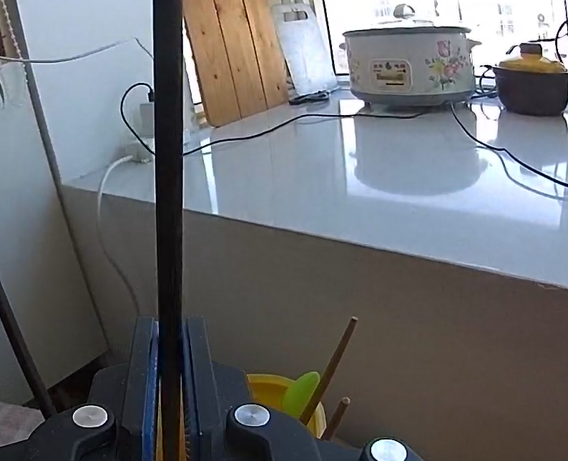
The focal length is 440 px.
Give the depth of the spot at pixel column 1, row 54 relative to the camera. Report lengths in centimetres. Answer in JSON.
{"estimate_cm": 45.9}
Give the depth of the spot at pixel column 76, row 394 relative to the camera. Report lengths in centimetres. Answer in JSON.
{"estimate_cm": 69.6}
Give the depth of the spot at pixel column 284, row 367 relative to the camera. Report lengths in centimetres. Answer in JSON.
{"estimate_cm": 43.5}
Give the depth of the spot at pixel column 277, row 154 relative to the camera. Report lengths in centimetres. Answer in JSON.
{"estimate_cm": 57.9}
